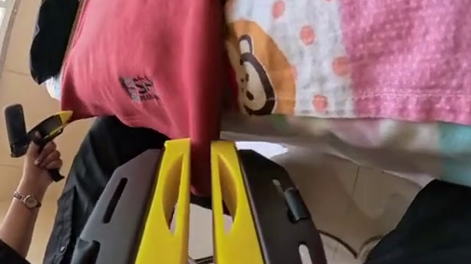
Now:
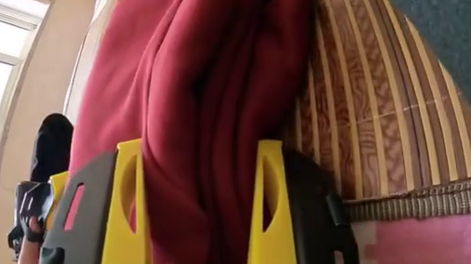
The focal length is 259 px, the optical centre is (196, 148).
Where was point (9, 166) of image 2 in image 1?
[15, 48]
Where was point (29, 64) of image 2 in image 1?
out of view
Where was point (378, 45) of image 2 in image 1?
out of view
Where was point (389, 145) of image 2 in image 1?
out of view
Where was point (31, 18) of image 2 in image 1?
out of view
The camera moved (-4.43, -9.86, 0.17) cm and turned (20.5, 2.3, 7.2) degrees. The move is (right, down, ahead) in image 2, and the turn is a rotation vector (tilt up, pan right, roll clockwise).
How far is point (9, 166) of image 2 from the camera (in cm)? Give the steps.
Match in image 1: (15, 48)
Lens distortion: too large to triangulate
Depth ≈ 145.1 cm
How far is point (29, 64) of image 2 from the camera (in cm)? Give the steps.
Match in image 1: out of view, so can't triangulate
Depth ≈ 162.1 cm
